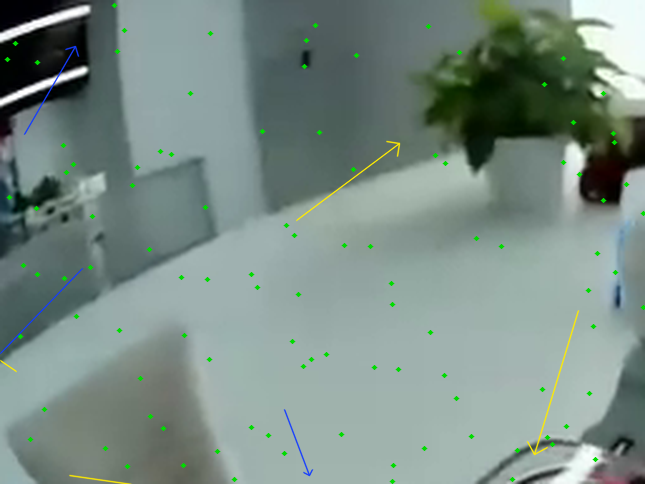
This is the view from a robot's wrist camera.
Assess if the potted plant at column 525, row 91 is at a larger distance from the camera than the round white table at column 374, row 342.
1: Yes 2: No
1
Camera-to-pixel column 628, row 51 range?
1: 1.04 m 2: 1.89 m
2
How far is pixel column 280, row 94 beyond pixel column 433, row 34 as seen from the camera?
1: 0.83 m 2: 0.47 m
1
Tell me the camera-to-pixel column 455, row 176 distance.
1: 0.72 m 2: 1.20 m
2
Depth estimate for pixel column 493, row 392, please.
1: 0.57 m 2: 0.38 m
2
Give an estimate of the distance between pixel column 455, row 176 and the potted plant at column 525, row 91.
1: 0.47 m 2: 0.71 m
1
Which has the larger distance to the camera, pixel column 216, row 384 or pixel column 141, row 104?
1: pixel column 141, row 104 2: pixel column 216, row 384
1
